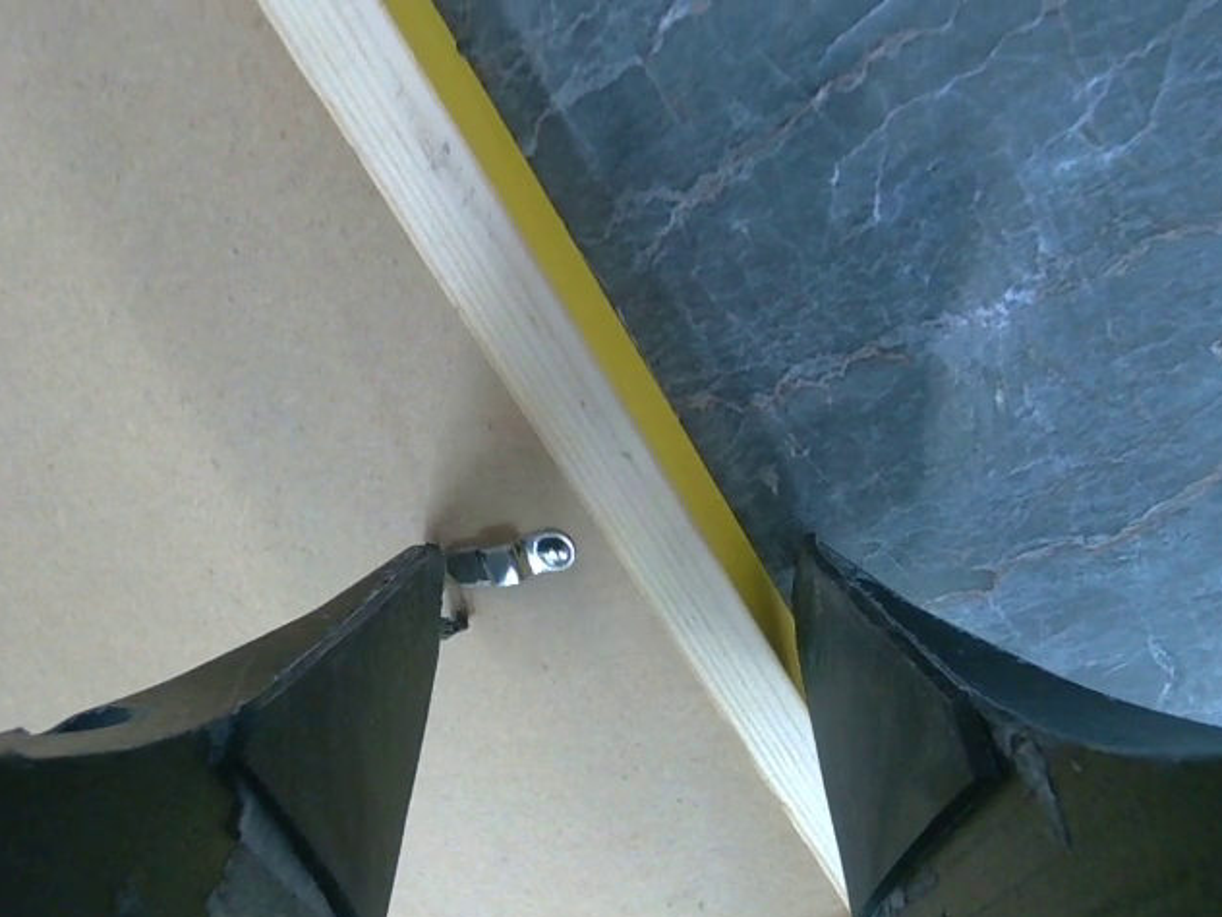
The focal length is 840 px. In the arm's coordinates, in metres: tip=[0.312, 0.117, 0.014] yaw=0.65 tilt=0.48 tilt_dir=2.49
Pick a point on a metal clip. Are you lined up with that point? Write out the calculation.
Metal clip: at (501, 565)
Spot straight below the gripper: (617, 561)
Offset right in the image ≈ -0.020 m
Offset up in the image ≈ -0.001 m
Image right, in the arm's axes = (cos(yaw), sin(yaw)) = (cos(0.65), sin(0.65)) = (0.796, 0.605)
Image up, in the arm's axes = (-sin(yaw), cos(yaw)) = (-0.605, 0.796)
Move = offset right · image right + offset up · image up = -0.020 · (0.796, 0.605) + (-0.001) · (-0.605, 0.796) = (-0.015, -0.013) m
Target = tip + move = (0.312, 0.117) + (-0.015, -0.013) = (0.297, 0.104) m
Length of the move = √((-0.015)² + (-0.013)²) = 0.01985 m
Lined up (within 0.02 m)? 0.01985 < 0.02, so yes
